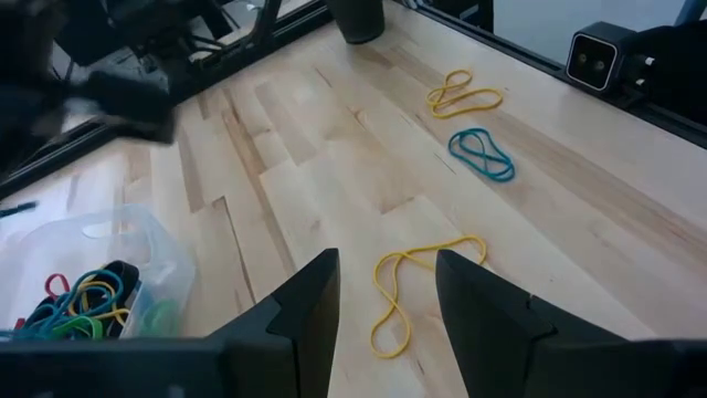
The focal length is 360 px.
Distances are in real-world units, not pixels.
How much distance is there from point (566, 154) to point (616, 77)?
0.264 ft

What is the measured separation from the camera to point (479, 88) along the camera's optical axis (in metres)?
0.39

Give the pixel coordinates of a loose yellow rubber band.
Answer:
(394, 290)

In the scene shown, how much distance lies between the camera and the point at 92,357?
0.115ft

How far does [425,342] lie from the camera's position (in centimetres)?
24.4

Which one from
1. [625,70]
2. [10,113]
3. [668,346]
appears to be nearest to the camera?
[668,346]

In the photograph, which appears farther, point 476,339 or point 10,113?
point 10,113

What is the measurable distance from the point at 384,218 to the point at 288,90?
28.4cm

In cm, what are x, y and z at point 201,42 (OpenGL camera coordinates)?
(-26.2, 27.0, -59.9)

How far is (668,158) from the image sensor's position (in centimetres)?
27.3

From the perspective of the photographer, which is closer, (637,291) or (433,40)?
(637,291)

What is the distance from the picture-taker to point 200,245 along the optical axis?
367mm

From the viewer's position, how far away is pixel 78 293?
0.969ft

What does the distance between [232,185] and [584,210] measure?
0.35 meters

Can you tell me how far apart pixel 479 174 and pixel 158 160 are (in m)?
0.43

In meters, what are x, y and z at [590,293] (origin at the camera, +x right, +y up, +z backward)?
(0.153, -0.059, -0.231)

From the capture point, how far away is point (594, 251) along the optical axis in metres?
0.25

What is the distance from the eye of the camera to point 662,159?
10.77 inches
